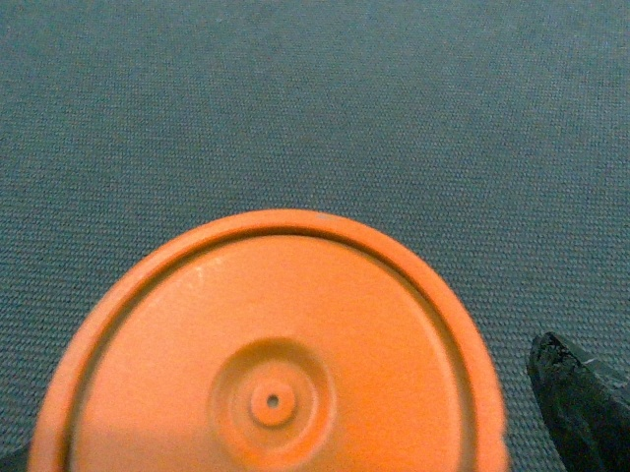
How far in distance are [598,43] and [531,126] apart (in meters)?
0.089

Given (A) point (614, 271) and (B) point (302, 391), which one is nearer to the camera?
(B) point (302, 391)

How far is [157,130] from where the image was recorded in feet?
0.560

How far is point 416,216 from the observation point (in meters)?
0.145

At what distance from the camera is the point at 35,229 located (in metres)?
0.143

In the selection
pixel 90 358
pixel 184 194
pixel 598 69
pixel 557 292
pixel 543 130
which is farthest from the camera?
pixel 598 69

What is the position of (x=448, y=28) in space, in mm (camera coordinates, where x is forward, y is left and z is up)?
(218, -70, 121)

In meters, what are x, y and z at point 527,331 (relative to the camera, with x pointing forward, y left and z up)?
(0.122, -0.063, -0.027)

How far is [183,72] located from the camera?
0.195 m

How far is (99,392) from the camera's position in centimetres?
6.4

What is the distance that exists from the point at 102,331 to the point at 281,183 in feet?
0.318

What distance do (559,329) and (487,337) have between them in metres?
0.024

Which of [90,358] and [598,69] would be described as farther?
[598,69]

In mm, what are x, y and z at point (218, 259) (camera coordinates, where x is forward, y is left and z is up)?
(70, 18, -2)

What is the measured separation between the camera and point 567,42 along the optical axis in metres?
0.215

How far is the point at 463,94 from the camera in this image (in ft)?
0.617

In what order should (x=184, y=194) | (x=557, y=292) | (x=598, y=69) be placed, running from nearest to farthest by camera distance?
(x=557, y=292) → (x=184, y=194) → (x=598, y=69)

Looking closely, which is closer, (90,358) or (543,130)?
(90,358)

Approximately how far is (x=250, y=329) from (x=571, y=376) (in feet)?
0.219

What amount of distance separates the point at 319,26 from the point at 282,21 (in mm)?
21

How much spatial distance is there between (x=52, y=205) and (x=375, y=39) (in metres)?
0.173

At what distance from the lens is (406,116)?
0.177 meters

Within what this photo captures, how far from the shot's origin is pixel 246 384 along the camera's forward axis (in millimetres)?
66
